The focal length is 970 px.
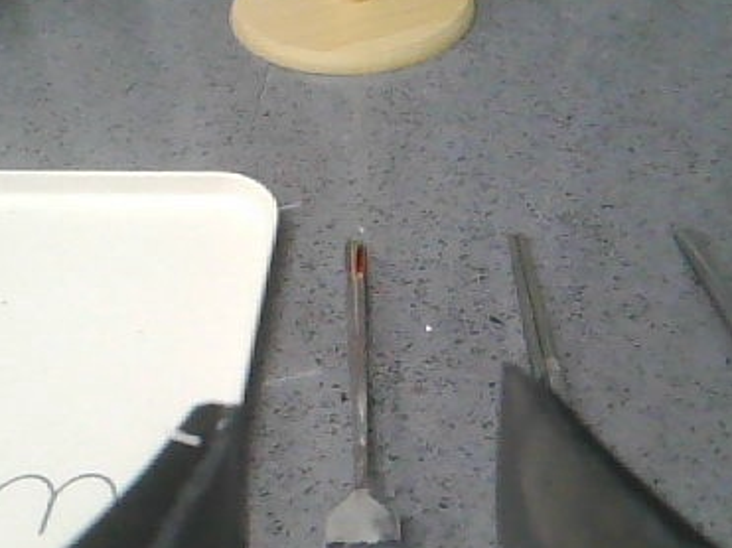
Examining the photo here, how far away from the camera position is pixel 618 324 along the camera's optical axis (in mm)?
395

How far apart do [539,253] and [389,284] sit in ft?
0.224

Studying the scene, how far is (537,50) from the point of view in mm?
549

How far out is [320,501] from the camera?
344mm

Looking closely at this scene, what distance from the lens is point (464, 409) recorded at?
36.8 centimetres

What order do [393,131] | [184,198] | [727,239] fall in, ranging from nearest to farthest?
1. [727,239]
2. [184,198]
3. [393,131]

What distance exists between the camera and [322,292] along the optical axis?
41.5 cm

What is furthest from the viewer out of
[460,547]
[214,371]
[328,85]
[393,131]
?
[328,85]

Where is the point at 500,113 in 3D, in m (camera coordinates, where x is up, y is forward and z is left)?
(0.084, 0.505, -0.070)

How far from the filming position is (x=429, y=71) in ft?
1.761

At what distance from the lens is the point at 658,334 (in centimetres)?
39.0

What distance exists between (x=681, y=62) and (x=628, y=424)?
0.839 ft

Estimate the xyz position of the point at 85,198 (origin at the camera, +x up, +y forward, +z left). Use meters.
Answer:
(0.036, 0.462, 0.134)

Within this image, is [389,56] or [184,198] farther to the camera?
[389,56]

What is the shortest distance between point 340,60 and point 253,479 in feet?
0.876

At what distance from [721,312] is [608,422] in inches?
2.96

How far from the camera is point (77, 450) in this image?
36.0 cm

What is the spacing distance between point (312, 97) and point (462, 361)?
20.2 centimetres

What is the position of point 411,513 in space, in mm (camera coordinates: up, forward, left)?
(-81, 338, -15)

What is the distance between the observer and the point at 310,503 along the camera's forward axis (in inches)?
13.50

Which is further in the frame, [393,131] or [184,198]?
[393,131]

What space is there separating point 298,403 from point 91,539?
0.949 ft

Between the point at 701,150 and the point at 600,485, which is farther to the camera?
the point at 701,150
